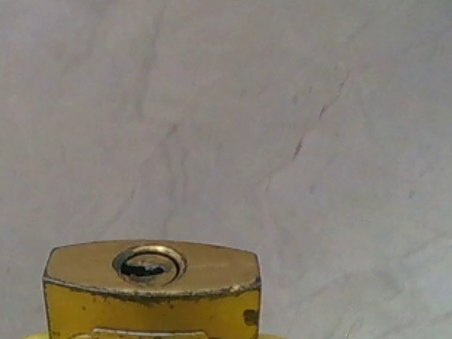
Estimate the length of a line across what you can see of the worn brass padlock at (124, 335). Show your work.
Actual span ≈ 2.9 cm
Endpoints: (51, 335), (256, 335)
Apparent span = 256 - 51 = 205 px
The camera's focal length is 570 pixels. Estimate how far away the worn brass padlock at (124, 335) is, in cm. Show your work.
Depth = focal length * actual span / apparent span = 570 * 2.9 / 205 = 8.1 cm
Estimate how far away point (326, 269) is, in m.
0.220
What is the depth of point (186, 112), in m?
0.257
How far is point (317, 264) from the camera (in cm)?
22.1
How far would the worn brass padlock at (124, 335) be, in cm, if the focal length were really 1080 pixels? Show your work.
Depth = focal length * actual span / apparent span = 1080 * 2.9 / 205 = 15.3 cm
